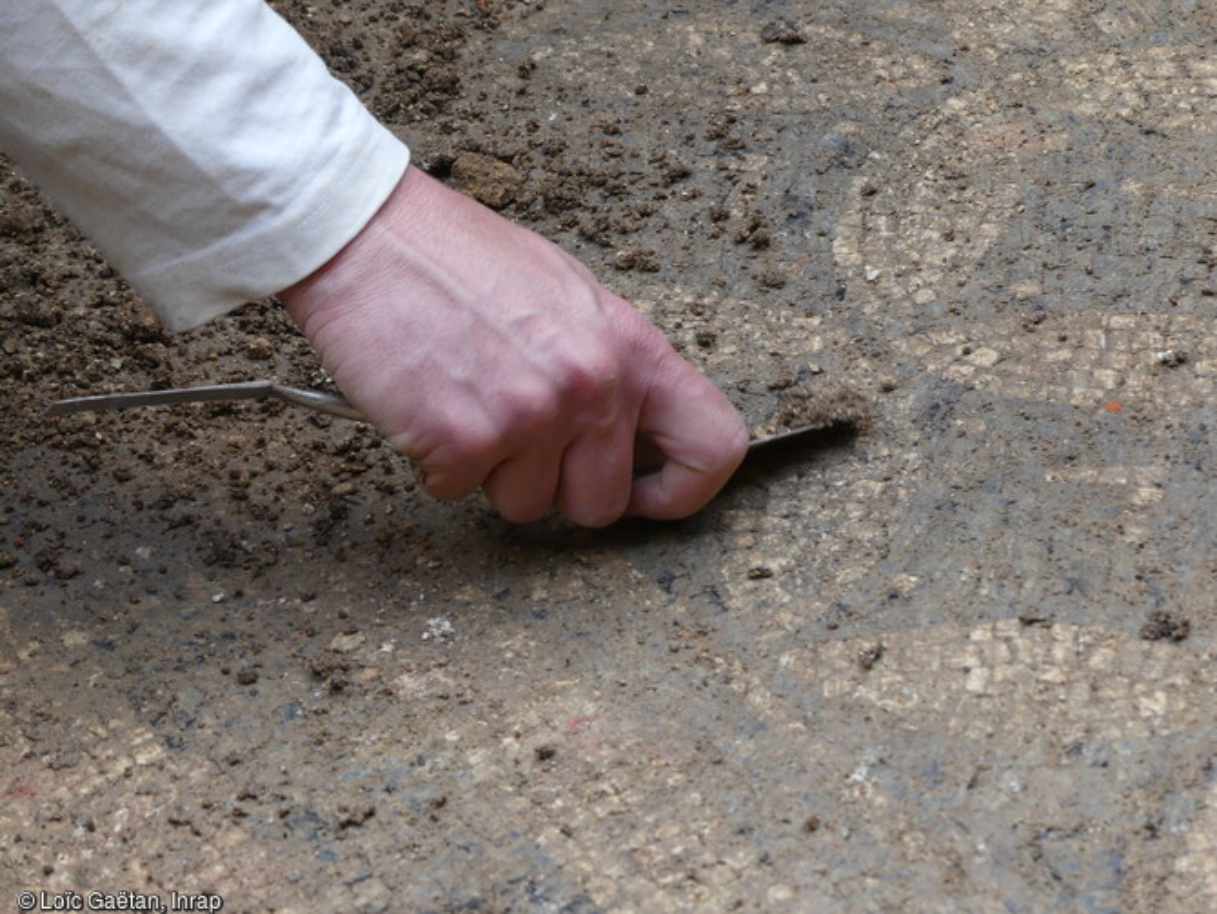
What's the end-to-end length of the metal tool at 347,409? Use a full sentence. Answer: The estimate for the length of the metal tool at 347,409 is 24.5 centimetres.
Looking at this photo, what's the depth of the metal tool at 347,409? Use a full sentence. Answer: The estimated depth of the metal tool at 347,409 from the camera is 69.4 centimetres.
